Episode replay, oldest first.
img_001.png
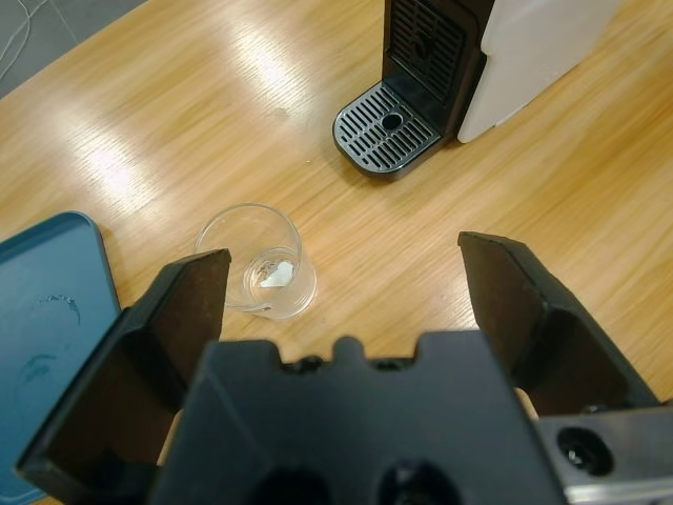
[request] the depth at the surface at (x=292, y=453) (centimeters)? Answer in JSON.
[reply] {"result_cm": 4.3}
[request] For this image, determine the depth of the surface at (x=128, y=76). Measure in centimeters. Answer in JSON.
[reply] {"result_cm": 35.6}
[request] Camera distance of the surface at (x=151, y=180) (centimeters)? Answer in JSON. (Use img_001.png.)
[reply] {"result_cm": 31.6}
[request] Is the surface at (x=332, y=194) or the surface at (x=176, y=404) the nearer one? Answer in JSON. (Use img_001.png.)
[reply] {"result": "surface at (x=176, y=404)"}
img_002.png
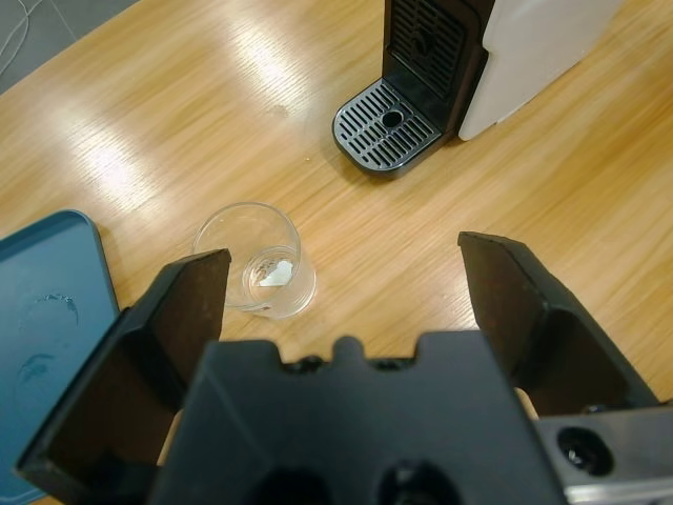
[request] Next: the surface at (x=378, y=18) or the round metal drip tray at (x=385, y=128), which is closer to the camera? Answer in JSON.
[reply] {"result": "round metal drip tray at (x=385, y=128)"}
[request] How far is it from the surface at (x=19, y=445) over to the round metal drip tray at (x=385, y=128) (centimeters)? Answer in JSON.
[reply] {"result_cm": 42.0}
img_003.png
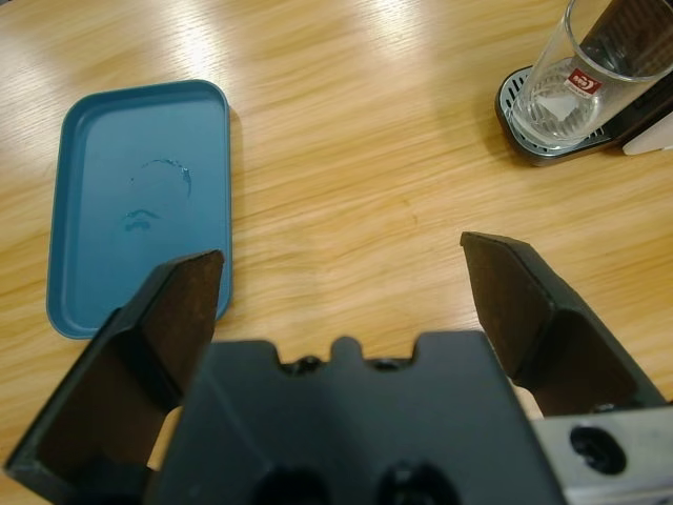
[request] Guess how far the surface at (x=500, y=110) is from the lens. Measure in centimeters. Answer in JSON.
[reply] {"result_cm": 26.0}
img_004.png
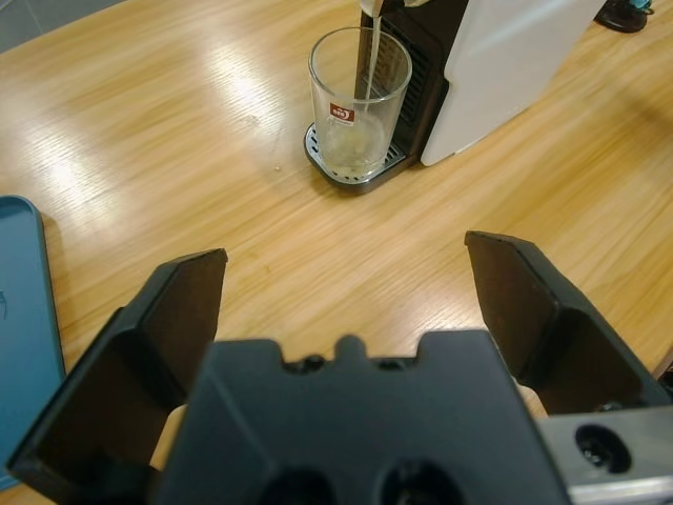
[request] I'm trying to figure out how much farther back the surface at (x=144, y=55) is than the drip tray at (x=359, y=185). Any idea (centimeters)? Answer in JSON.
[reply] {"result_cm": 6.6}
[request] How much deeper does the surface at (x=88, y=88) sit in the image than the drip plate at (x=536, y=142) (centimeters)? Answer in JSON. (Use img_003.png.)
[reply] {"result_cm": 6.8}
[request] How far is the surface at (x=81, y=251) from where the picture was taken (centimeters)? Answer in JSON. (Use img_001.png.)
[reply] {"result_cm": 29.7}
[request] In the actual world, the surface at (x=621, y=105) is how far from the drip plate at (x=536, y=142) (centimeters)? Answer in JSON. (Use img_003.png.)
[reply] {"result_cm": 5.9}
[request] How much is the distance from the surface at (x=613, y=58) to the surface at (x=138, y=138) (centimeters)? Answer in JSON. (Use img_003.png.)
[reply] {"result_cm": 40.9}
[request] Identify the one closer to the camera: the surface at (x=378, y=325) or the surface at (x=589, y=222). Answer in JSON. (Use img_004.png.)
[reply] {"result": "surface at (x=378, y=325)"}
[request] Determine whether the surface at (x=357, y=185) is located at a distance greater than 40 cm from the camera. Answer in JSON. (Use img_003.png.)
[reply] {"result": false}
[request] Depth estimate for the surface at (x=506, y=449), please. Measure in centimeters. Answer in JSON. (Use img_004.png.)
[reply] {"result_cm": 4.1}
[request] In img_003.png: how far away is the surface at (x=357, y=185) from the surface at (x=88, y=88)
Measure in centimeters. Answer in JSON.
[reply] {"result_cm": 30.1}
